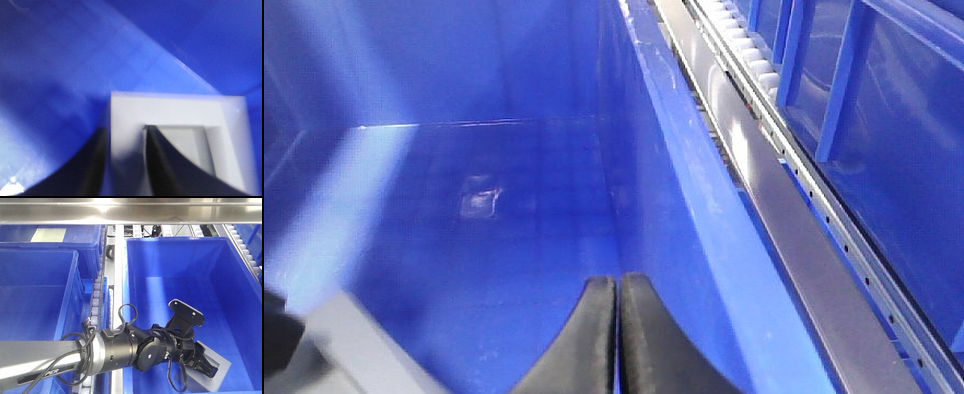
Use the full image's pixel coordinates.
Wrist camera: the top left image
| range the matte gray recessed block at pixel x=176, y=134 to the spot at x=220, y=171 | 42 mm. |
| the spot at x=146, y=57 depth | 274 mm. |
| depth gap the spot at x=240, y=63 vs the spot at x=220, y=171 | 83 mm. |
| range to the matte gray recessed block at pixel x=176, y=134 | 158 mm. |
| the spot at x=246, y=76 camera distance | 242 mm. |
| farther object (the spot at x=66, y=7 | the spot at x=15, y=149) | The spot at x=66, y=7. |
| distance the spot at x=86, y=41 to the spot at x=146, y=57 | 82 mm. |
